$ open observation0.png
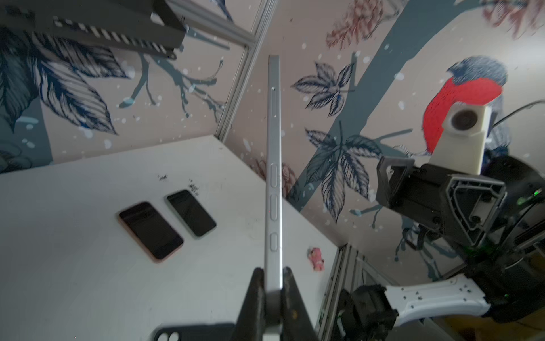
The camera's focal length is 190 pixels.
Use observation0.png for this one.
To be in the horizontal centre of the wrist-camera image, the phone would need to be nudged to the right.
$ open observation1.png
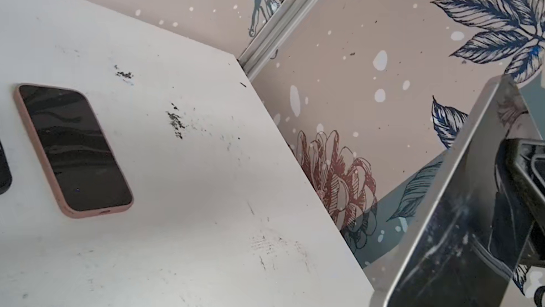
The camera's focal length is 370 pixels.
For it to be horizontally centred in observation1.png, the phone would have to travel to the right.
